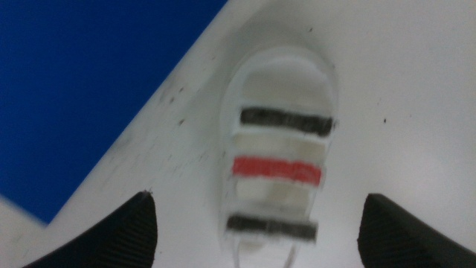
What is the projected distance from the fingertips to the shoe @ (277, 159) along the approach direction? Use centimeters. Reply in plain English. Along the tool axis, the shoe @ (277, 159) sits beyond the tool tip by 3 cm.
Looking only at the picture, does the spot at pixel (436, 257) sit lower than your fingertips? Yes.
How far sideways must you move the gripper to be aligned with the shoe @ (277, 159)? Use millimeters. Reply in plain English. The horizontal offset in the image from the tool tip to the shoe @ (277, 159) is 10 mm to the right.
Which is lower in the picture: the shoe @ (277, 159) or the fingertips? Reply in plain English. The fingertips are lower in the picture.
